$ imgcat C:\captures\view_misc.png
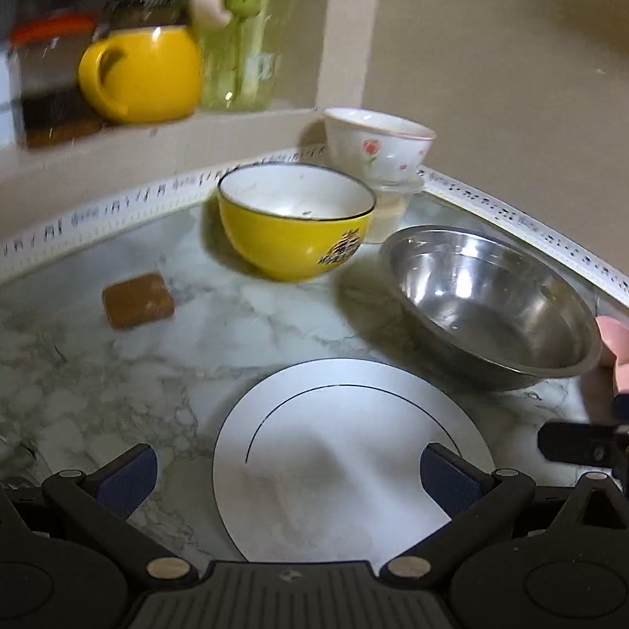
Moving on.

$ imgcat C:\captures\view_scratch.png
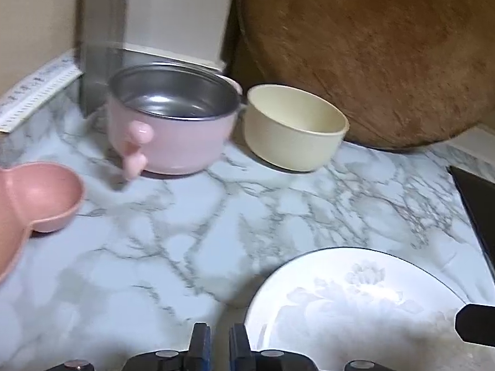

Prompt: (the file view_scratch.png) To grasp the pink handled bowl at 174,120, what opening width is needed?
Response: ~0.11 m.

